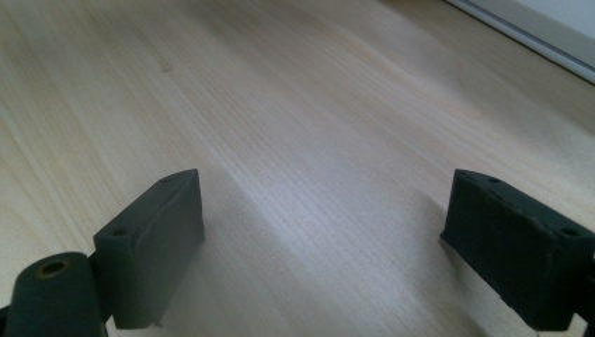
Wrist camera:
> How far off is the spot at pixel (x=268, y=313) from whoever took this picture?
8.8 centimeters
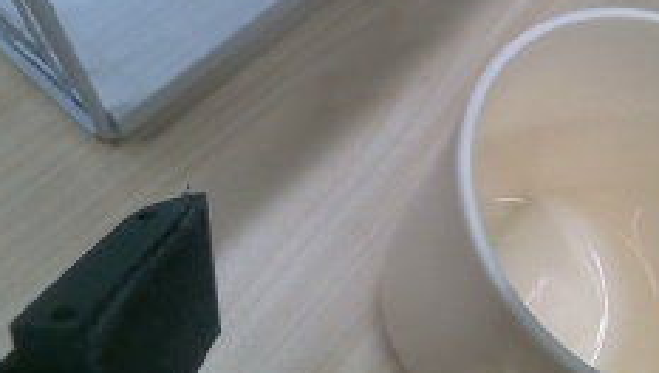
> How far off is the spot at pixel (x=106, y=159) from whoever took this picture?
19.9 centimeters
